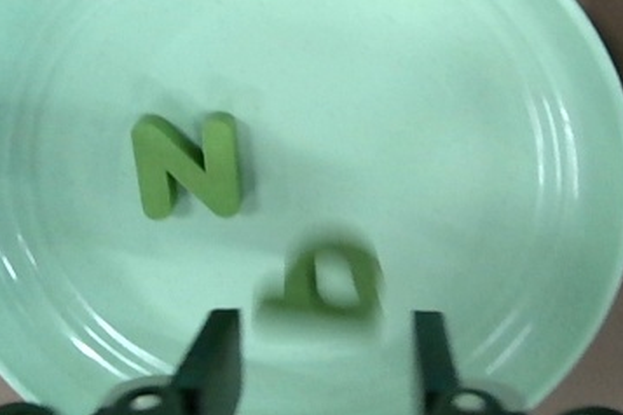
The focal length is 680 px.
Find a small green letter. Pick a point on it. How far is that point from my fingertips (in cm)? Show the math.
Where the fingertips would meet: pixel (324, 372), depth ~ 16.4 cm
Small green letter: pixel (170, 161), depth ~ 19.6 cm
Ahead = object depth - fingertip depth = 19.6 - 16.4 = 3.2 cm
Right of the fingertips ~ -4.7 cm
Down from the fingertips ~ -4.9 cm
Straight-line distance = sqrt(ahead**2 + right**2 + down**2) = sqrt(3.2**2 + (-4.7)**2 + (-4.9)**2) = 7.5 cm
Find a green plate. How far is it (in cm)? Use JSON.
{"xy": [417, 84], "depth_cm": 19.9}
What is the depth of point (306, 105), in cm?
20.1
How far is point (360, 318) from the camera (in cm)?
21.5
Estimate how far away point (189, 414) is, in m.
0.121
